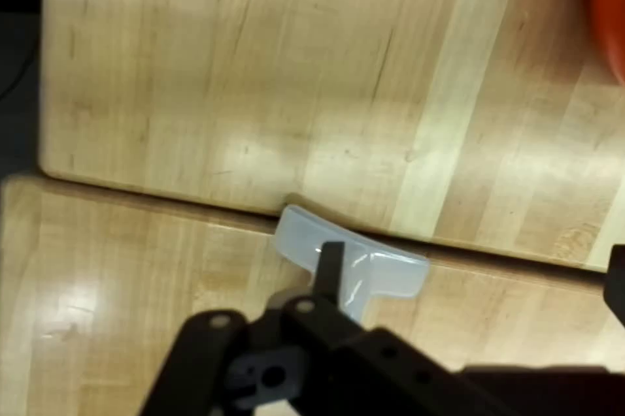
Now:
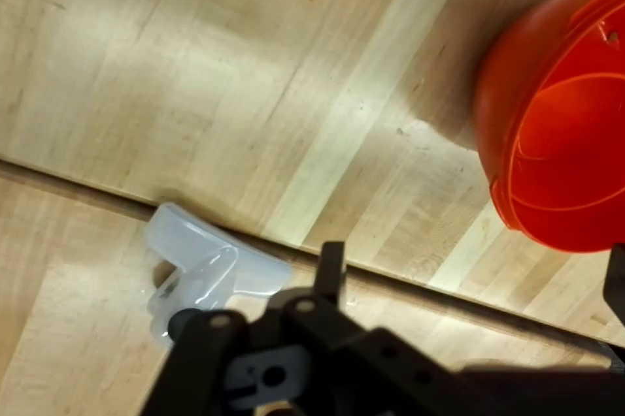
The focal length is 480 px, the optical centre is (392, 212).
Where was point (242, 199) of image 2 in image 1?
[362, 192]
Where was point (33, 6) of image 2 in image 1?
[145, 31]
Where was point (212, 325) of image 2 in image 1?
on the gripper
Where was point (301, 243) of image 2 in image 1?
[432, 233]
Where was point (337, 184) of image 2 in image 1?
[458, 157]
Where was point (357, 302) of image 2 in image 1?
[506, 296]
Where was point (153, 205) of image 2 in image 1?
[277, 215]
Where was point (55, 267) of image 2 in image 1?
[200, 296]
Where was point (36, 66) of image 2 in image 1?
[156, 90]
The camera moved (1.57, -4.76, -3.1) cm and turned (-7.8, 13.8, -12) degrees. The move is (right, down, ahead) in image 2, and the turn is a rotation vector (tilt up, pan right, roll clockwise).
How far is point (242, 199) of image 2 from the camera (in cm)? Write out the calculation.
Match in image 1: (362, 192)
Lens distortion: small
Without the rotation = (362, 192) rotated by (7.8, -13.8, 12) degrees = (253, 105)
Shift in y = 105 - 199 = -94 px
Pixels from centre = 105 - 212 = -107 px
Depth = (focal length · move down - pixels from centre · move ahead) / shift = (480 · (-4.76) - (-107) · (-3.1)) / (-94) = (-2284.8 - 331.7) / (-94) = -2616.5 / (-94) = 27.8 cm
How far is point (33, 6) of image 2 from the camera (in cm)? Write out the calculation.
Match in image 1: (145, 31)
Lens distortion: small
Without the rotation = (145, 31) rotated by (7.8, -13.8, 12) degrees = (12, -164)
Shift in y = -164 - 6 = -170 px
Pixels from centre = -164 - 212 = -376 px
Depth = (focal length · move down - pixels from centre · move ahead) / shift = (480 · (-4.76) - (-376) · (-3.1)) / (-170) = (-2284.8 - 1165.6) / (-170) = -3450.4 / (-170) = 20.3 cm
